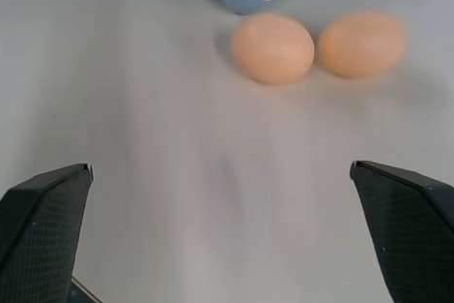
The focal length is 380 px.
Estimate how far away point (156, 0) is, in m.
0.295
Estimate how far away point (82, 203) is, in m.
0.098
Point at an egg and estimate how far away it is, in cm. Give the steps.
Location: (271, 45)
Endpoints: (231, 49), (314, 49)
Span in the image = 314 - 231 = 83 px
Real span ≈ 5.2 cm
Depth = focal length * real span / span in the image = 380 * 5.2 / 83 = 23.8 cm
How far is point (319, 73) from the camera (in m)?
0.248
